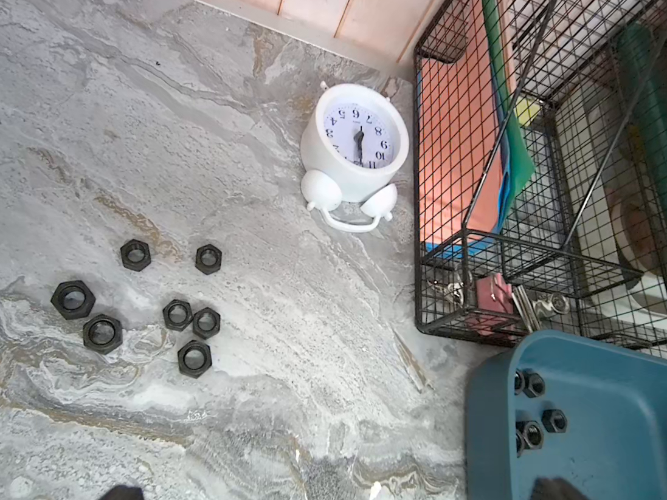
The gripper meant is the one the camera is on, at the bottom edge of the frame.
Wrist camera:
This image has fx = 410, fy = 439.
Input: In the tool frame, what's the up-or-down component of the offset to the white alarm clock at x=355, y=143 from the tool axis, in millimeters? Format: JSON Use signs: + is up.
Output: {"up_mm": 17}
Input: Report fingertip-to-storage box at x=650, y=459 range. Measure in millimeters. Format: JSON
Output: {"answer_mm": 422}
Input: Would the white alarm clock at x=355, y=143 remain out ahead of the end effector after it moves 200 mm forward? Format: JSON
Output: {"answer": true}
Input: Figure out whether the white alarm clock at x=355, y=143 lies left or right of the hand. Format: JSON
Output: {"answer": "right"}
